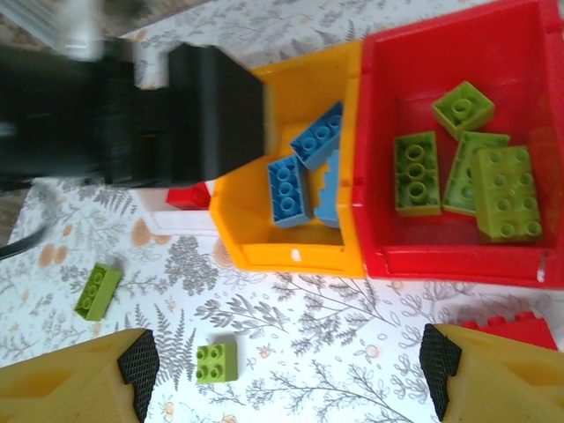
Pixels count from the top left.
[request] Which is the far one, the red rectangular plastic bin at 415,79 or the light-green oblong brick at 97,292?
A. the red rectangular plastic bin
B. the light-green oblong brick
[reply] B. the light-green oblong brick
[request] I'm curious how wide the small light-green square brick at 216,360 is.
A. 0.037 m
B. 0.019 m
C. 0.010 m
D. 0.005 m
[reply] A. 0.037 m
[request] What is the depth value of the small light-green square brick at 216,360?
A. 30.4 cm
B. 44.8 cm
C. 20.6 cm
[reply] A. 30.4 cm
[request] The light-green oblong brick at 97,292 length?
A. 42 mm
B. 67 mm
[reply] B. 67 mm
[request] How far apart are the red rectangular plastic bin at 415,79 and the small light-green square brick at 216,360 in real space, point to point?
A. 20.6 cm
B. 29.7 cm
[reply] B. 29.7 cm
